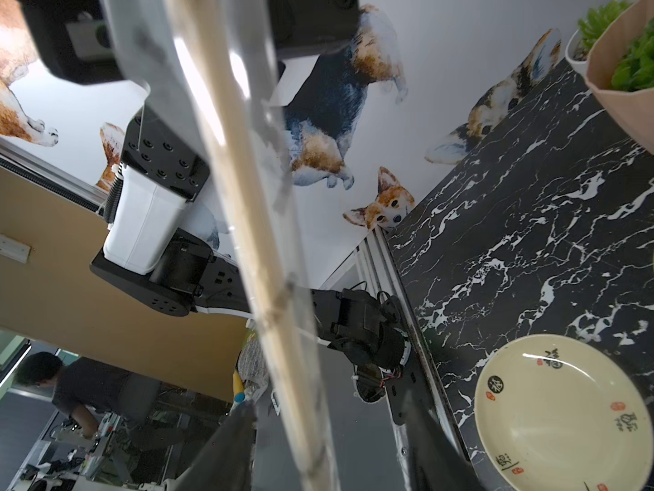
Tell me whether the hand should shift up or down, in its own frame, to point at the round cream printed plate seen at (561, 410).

In the end effector's frame, pointing straight at the round cream printed plate seen at (561, 410) requires the gripper to move down.

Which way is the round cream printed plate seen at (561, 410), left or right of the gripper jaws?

Right for the round cream printed plate seen at (561, 410).

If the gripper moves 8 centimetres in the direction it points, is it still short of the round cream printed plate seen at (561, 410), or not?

Yes.

